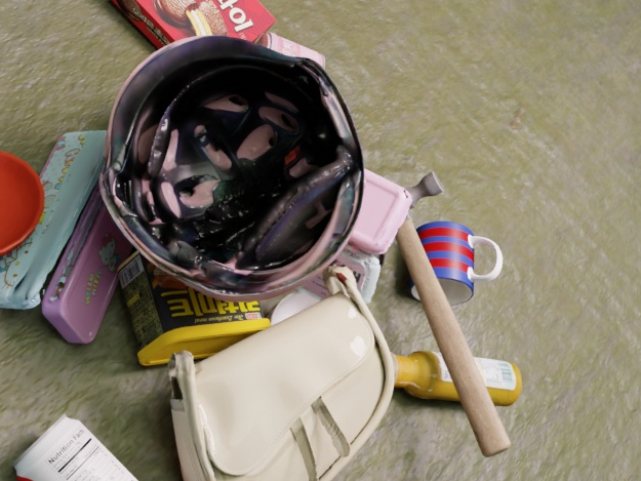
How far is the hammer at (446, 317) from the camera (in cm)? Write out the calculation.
Edge pixels: (411, 188), (485, 455)
True span across the view ≈ 30.7 cm
Span in the image = √((485 − 411)² + (455 − 188)²) = 277 px
Focal length ≈ 940 px
Distance from the camera = focal length × true span ÷ span in the image = 940 × 30.7 ÷ 277 = 104.2 cm
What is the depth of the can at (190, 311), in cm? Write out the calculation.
Edge pixels: (129, 316), (267, 317)
True span across the view ≈ 13.8 cm
Span in the image = √((267 − 129)² + (317 − 316)²) = 138 px
Distance from the camera = focal length × true span ÷ span in the image = 940 × 13.8 ÷ 138 = 94.0 cm
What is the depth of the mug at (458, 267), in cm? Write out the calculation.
Edge pixels: (428, 222), (466, 301)
True span across the view ≈ 10.4 cm
Span in the image = √((466 − 428)² + (301 − 222)²) = 88 px
Distance from the camera = focal length × true span ÷ span in the image = 940 × 10.4 ÷ 88 = 111.1 cm
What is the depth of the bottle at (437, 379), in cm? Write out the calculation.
Edge pixels: (397, 373), (522, 384)
True span across the view ≈ 14.2 cm
Span in the image = √((522 − 397)² + (384 − 373)²) = 125 px
Distance from the camera = focal length × true span ÷ span in the image = 940 × 14.2 ÷ 125 = 106.8 cm
